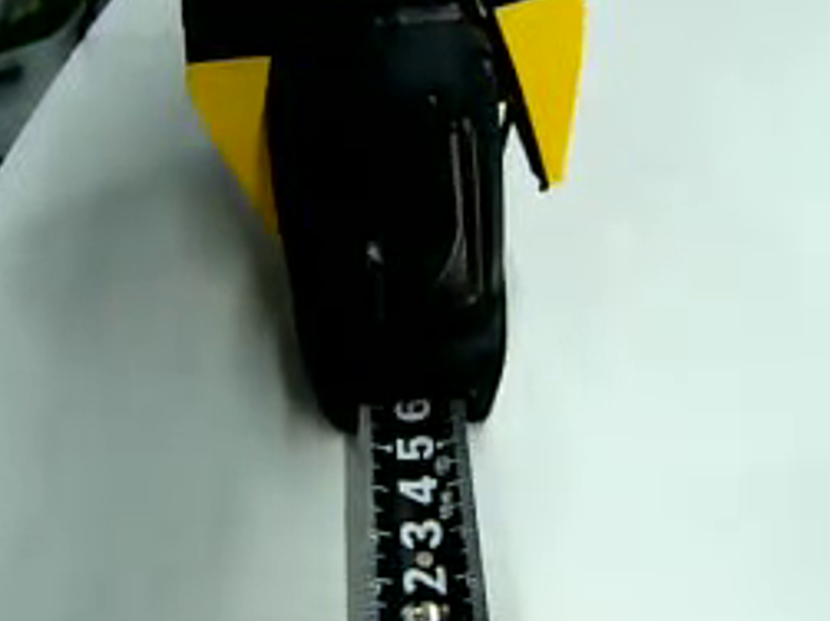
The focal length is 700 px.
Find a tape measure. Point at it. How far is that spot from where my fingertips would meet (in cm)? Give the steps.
Where the fingertips would meet: pixel (451, 619), depth ≈ 12.5 cm
Tape measure: pixel (418, 559), depth ≈ 12.9 cm
Ahead = object depth − fingertip depth = 12.9 − 12.5 = 0.4 cm
Right of the fingertips ≈ -0.6 cm
Down from the fingertips ≈ -1.2 cm
Total distance = √(ahead² + right² + down²) = √(0.4² + (-0.6)² + (-1.2)²) = 1.4 cm
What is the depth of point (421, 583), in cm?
12.5
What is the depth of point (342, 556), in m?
0.137
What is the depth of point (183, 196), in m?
0.220
